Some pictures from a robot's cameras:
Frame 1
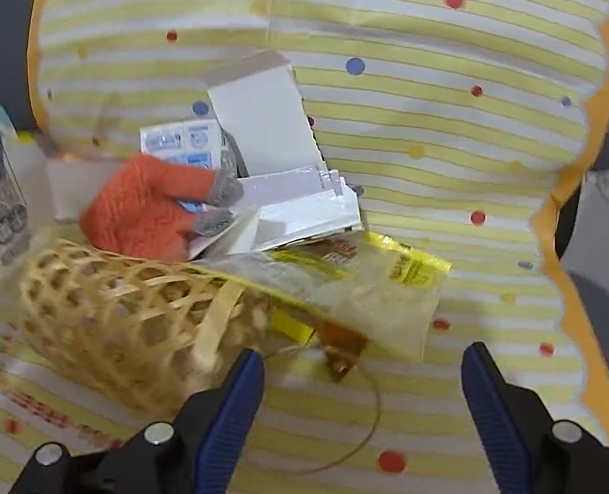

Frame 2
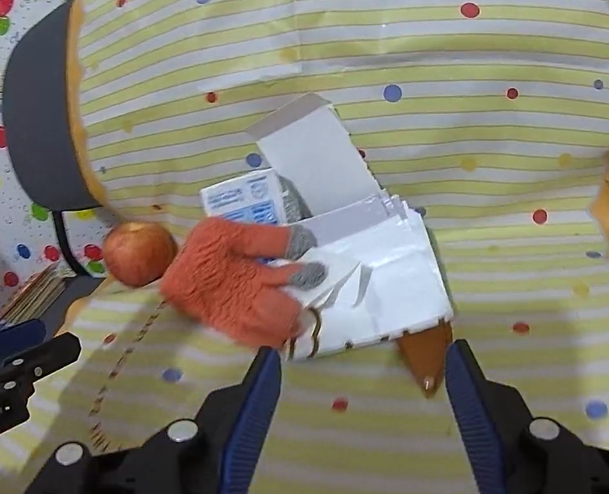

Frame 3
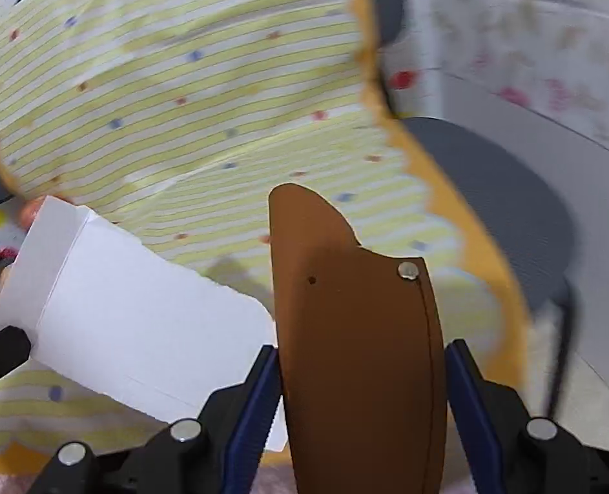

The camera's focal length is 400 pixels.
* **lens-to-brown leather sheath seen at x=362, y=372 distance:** 11.3 cm
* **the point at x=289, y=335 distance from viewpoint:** 12.0 cm
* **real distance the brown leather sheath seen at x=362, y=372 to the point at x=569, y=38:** 53.7 cm
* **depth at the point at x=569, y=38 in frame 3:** 39.1 cm
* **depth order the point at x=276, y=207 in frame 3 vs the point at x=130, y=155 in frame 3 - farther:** the point at x=130, y=155 in frame 3
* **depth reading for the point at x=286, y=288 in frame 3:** 12.7 cm
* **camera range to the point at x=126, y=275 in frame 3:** 17.6 cm
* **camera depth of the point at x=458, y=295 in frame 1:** 29.6 cm
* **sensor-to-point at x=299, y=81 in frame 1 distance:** 30.2 cm
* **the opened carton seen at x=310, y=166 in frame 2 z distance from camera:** 34.3 cm
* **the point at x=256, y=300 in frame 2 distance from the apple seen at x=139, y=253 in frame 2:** 17.3 cm
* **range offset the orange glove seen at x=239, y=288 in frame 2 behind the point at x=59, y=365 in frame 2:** 12.6 cm
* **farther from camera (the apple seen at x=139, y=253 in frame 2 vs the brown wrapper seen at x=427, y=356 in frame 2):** the apple
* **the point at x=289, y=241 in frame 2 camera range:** 32.8 cm
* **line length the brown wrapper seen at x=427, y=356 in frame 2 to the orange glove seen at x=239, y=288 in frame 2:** 15.8 cm
